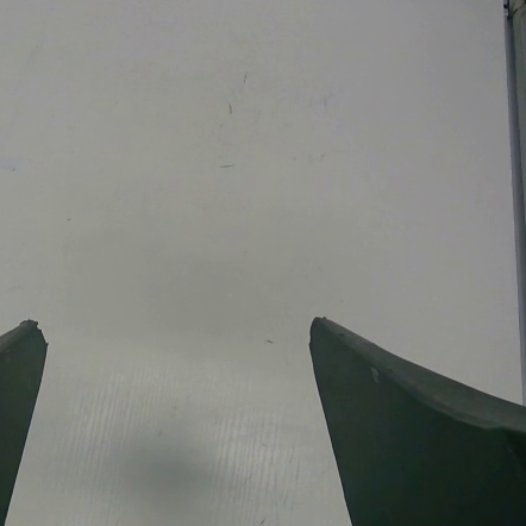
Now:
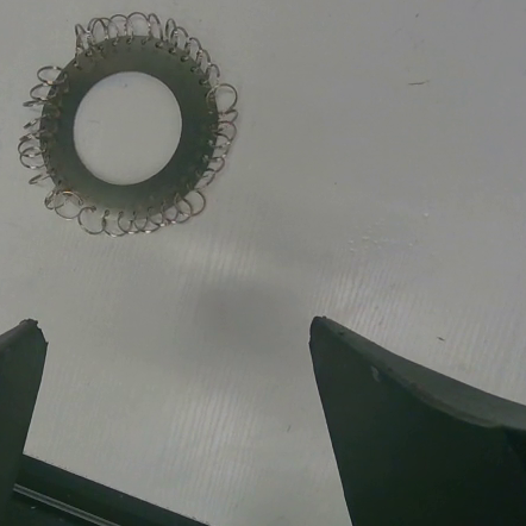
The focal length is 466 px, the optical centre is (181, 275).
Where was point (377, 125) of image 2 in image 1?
[205, 191]
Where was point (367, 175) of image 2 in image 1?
[201, 225]
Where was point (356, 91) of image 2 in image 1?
[187, 169]
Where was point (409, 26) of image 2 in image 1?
[218, 130]
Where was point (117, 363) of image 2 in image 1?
hidden
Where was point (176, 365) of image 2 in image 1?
[57, 389]
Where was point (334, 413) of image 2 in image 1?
on the gripper
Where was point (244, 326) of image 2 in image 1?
[116, 347]
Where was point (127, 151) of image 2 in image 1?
[13, 215]
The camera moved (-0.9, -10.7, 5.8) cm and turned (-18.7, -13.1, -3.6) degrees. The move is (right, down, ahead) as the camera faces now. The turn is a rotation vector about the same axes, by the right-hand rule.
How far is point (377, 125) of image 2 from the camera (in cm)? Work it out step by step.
In image 1: (205, 191)
Lens distortion: small
Corrected for the turn = (205, 191) rotated by (18.7, 13.1, 3.6) degrees = (338, 15)
Parallax in y = 15 − 125 = -110 px
Pixels from centre = 15 − 275 = -260 px
Depth = (focal length × move down − pixels from centre × move ahead) / parallax = (466 × (-10.7) − (-260) × 5.8) / (-110) = (-4986.2 − (-1508)) / (-110) = -3478.2 / (-110) = 31.6 cm
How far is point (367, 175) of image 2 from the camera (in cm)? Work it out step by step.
In image 1: (201, 225)
Lens distortion: small
Corrected for the turn = (201, 225) rotated by (18.7, 13.1, 3.6) degrees = (328, 59)
Parallax in y = 59 − 175 = -116 px
Pixels from centre = 59 − 275 = -216 px
Depth = (focal length × move down − pixels from centre × move ahead) / parallax = (466 × (-10.7) − (-216) × 5.8) / (-116) = (-4986.2 − (-1252.8)) / (-116) = -3733.4 / (-116) = 32.2 cm
